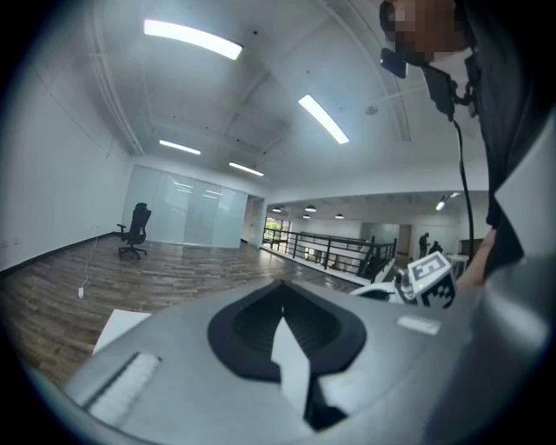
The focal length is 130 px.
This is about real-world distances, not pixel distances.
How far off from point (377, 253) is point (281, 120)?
371.8 cm

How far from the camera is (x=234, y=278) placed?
216.7 cm

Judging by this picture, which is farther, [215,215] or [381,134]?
[215,215]

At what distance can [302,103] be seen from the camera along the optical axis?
1.411 meters

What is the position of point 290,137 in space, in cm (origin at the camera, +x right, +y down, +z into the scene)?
(34.5, -220.4, 328.6)

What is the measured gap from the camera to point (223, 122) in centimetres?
291.5

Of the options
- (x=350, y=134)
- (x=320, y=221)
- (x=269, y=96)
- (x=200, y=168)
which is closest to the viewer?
(x=269, y=96)

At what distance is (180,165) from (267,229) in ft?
12.645

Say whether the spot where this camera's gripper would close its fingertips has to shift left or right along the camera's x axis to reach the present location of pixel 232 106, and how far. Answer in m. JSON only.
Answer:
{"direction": "left", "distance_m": 1.048}

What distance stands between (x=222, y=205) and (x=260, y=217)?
1617 millimetres

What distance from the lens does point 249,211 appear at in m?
5.696

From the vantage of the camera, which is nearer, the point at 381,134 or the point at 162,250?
the point at 381,134

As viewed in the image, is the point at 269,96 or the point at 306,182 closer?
the point at 269,96

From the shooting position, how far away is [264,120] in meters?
2.792

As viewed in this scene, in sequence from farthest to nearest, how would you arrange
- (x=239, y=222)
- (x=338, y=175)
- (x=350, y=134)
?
1. (x=239, y=222)
2. (x=338, y=175)
3. (x=350, y=134)

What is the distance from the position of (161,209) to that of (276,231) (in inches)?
158.19

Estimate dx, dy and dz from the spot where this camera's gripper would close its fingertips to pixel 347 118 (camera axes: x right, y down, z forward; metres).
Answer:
(1.454, -2.159, 2.100)

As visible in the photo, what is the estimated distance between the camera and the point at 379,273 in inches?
113.00

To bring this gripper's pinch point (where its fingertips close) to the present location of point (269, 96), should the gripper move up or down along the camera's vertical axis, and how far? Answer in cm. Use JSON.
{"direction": "up", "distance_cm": 251.9}

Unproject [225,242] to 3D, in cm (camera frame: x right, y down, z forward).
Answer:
(-187.8, 89.8, 447.1)

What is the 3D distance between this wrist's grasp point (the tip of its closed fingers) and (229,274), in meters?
2.611

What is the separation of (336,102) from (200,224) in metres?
4.853

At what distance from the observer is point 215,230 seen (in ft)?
13.943

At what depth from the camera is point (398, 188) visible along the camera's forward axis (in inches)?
83.24

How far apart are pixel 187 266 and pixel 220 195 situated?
2.795 metres

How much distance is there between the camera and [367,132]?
2.356m

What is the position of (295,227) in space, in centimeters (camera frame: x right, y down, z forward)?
(75.3, 40.0, 552.2)
